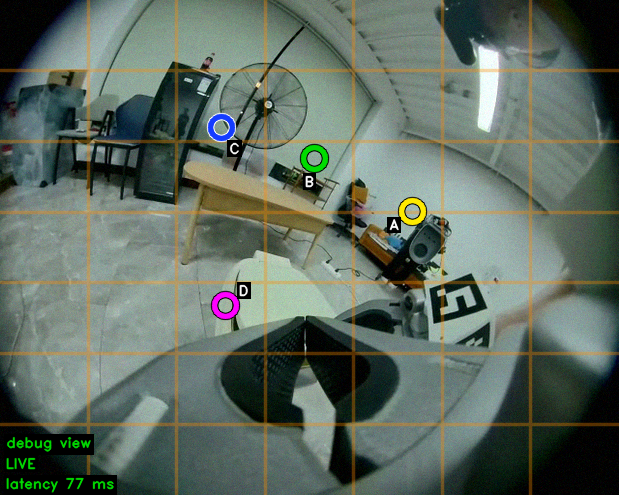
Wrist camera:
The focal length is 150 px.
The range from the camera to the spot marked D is 0.22 metres.
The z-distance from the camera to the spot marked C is 1.28 metres.
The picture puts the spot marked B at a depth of 2.17 metres.
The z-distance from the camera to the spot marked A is 2.42 metres.
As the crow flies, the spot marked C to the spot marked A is 3.32 metres.
